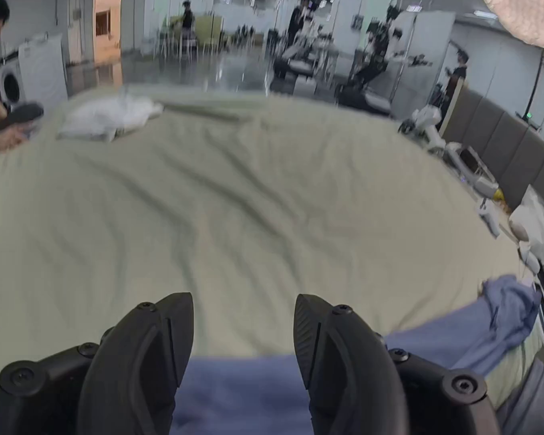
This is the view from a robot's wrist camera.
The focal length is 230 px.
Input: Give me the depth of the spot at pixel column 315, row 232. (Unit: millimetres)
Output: 341
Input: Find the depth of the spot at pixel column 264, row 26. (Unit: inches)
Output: 187.4
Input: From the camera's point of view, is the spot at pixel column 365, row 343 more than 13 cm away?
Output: Nope
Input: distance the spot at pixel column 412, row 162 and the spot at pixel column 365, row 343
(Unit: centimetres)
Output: 75.2
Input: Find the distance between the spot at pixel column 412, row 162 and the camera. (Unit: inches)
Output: 25.5
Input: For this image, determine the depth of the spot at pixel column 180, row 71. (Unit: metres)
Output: 3.125
